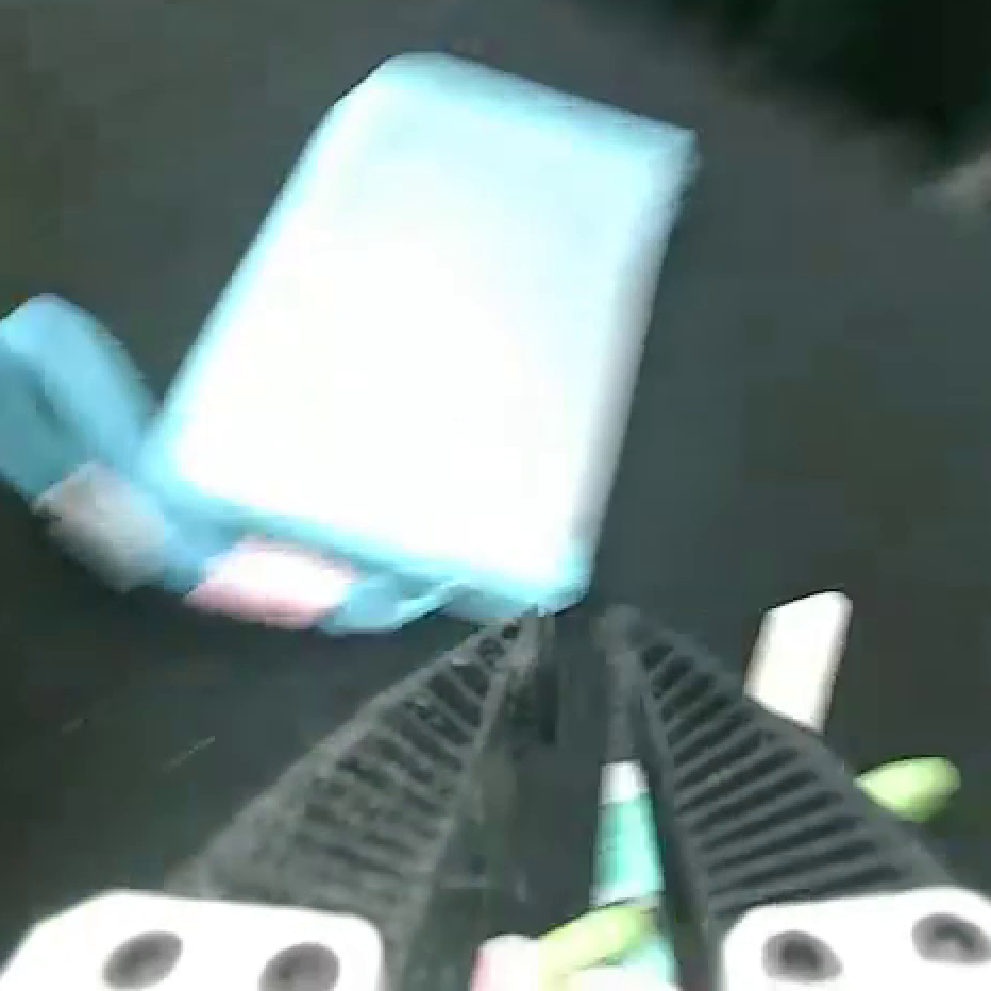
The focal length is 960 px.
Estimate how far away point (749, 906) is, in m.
0.080
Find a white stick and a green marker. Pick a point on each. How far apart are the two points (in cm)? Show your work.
White stick: pixel (800, 649), depth: about 30.4 cm
Green marker: pixel (904, 783), depth: about 28.4 cm
Offset across the image: about 4.5 cm
Depth offset = 30.4 - 28.4 = 2.0 cm
Distance = sqrt(offset across the image^2 + depth offset^2) = sqrt(4.5^2 + 2.0^2) = 4.9 cm
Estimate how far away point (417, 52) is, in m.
0.372
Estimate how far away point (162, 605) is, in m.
0.264
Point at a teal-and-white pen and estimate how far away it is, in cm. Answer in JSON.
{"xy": [622, 832], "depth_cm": 26.4}
